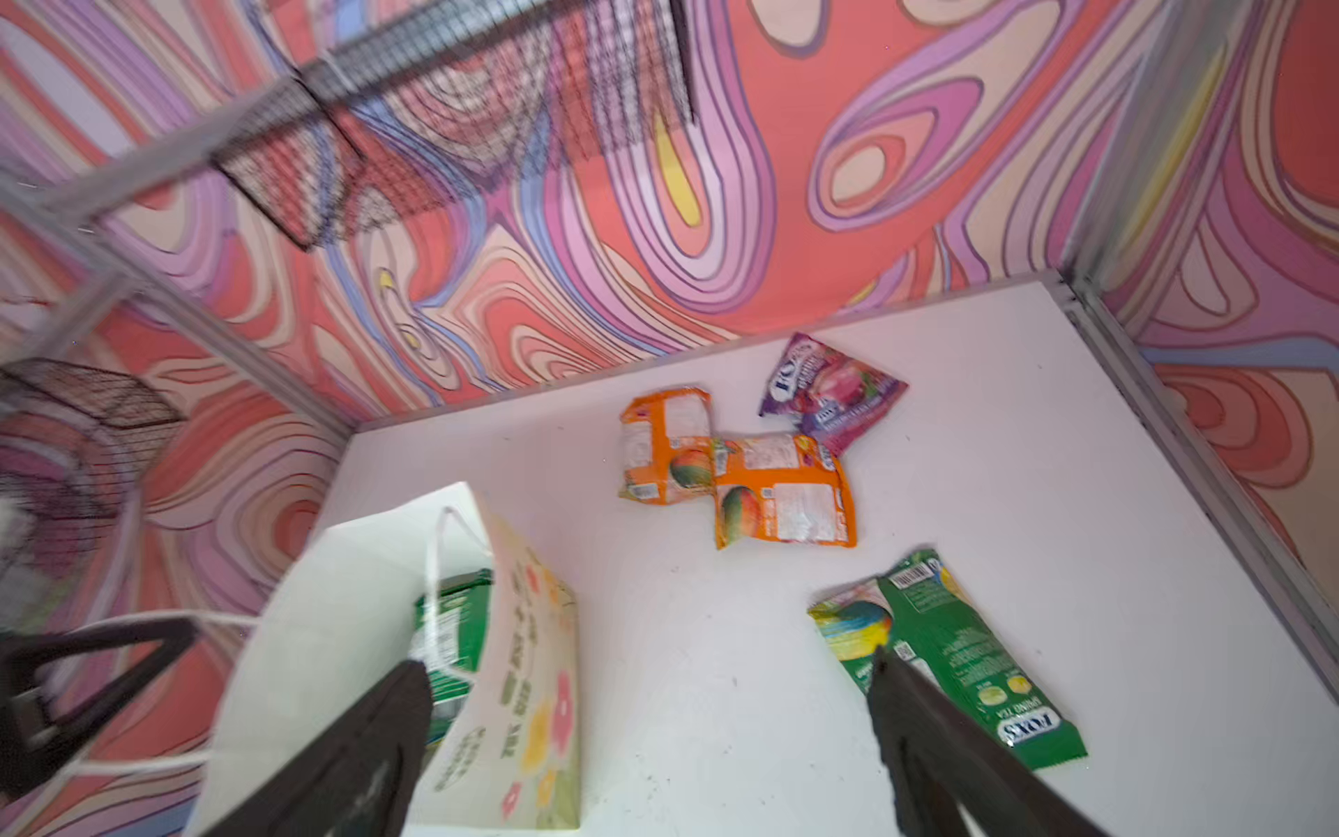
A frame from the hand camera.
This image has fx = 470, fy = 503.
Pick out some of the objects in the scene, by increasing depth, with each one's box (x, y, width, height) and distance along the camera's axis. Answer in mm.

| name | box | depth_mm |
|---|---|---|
| white paper bag | [188, 483, 392, 351] | 409 |
| green candy bag | [808, 549, 279, 221] | 416 |
| black wire basket | [211, 0, 482, 250] | 505 |
| orange candy bag | [714, 433, 143, 115] | 514 |
| purple candy bag | [759, 333, 149, 122] | 544 |
| orange candy bag | [620, 387, 93, 118] | 587 |

